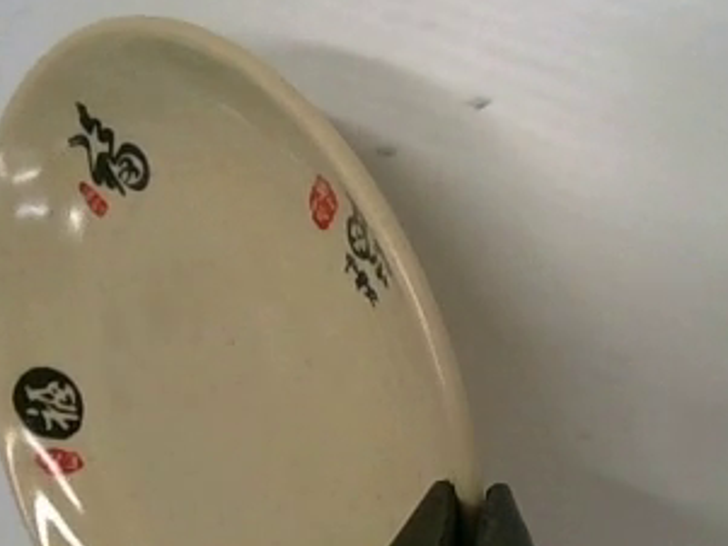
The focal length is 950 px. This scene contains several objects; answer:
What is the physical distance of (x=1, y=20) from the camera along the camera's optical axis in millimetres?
230

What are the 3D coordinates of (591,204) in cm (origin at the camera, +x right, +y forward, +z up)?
(4.7, 19.3, 1.4)

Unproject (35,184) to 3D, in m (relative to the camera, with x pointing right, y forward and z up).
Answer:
(-0.067, 0.214, 0.017)

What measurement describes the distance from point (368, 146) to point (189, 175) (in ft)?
0.123

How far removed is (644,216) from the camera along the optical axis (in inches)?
7.46

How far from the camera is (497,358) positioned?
0.671 ft

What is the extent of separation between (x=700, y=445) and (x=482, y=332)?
53mm

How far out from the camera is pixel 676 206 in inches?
7.37

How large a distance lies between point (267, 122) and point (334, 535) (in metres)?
0.079

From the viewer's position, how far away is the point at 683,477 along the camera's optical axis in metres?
0.195

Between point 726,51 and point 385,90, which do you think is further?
point 385,90

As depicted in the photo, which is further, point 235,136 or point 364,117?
point 364,117

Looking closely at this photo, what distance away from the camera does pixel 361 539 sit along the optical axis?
0.178 metres

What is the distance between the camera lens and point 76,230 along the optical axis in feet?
0.705

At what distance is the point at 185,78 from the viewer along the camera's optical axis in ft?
0.604

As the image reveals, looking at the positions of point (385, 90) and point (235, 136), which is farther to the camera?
point (385, 90)

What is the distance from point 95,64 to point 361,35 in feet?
0.169

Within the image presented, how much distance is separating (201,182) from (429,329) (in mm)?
65

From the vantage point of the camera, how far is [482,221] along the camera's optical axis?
0.201 m

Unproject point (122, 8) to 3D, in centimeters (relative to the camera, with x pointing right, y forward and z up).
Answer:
(-5.0, 22.0, 5.5)
